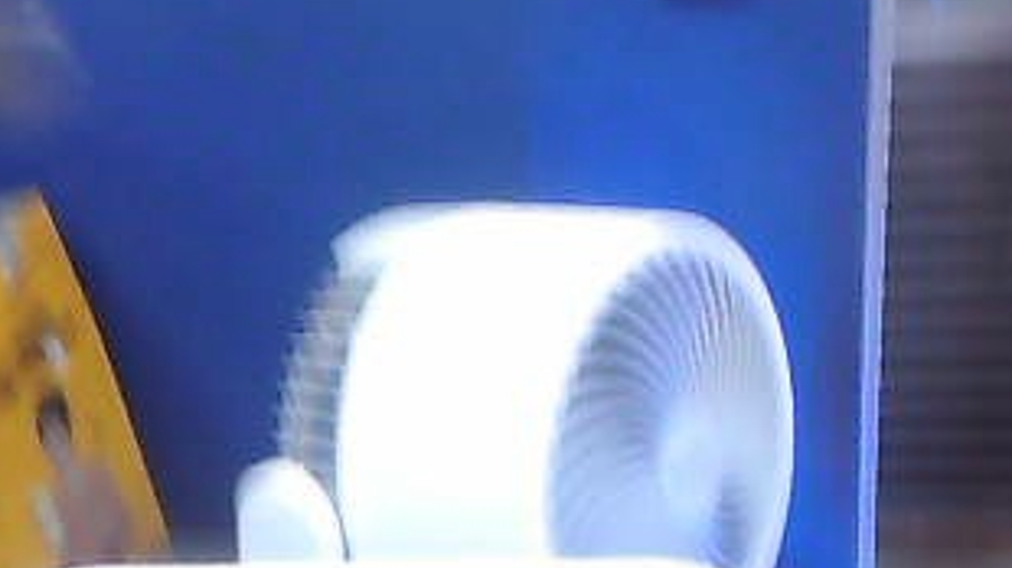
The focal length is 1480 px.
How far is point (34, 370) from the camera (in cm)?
83.6
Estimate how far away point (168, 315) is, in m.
0.90
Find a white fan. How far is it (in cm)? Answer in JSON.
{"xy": [517, 373], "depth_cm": 53.9}
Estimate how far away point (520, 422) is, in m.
0.54
